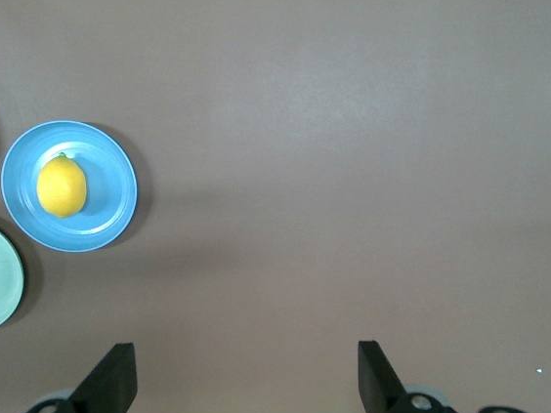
Operator: Point to the lemon, then give the depth in cm.
Robot: x=62, y=186, 53 cm
